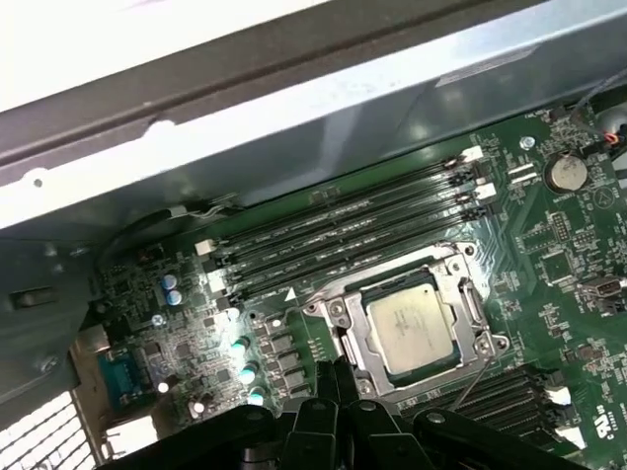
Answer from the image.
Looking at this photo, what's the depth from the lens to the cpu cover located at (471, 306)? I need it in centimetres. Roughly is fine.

around 21 cm

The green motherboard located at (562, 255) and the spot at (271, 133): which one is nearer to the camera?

the spot at (271, 133)

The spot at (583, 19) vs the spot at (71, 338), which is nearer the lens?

the spot at (583, 19)

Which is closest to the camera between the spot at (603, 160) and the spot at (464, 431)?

the spot at (464, 431)

